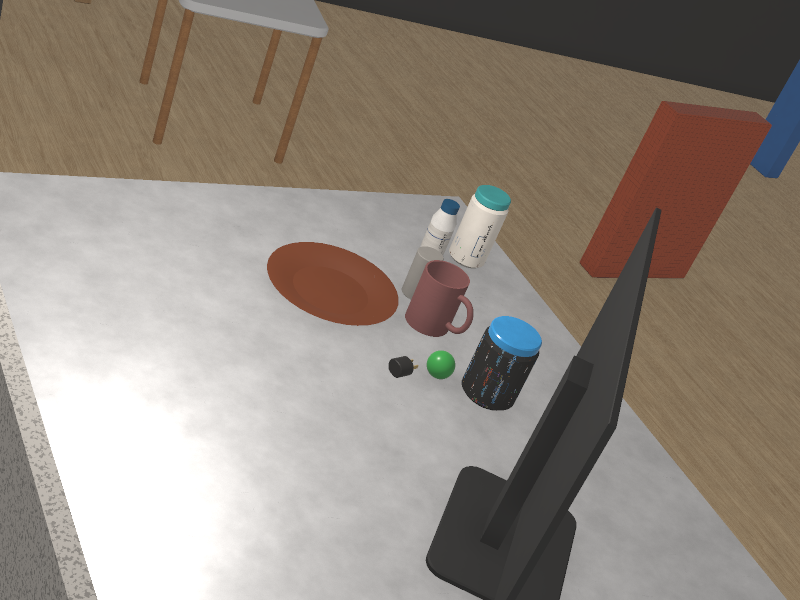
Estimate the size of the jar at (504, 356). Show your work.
True size ~ 13.8 cm
Edge pixels: (480, 406), (522, 321)
Size in the image = sqrt((522 - 480)**2 + (406 - 321)**2) = 95 px
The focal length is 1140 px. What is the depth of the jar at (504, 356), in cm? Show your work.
Depth = focal length * true size / size in the image = 1140 * 13.8 / 95 = 165.6 cm
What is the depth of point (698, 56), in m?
5.539
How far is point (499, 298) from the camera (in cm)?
193.9
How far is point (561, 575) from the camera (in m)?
1.423
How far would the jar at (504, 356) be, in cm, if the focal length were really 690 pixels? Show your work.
Depth = focal length * true size / size in the image = 690 * 13.8 / 95 = 100.2 cm
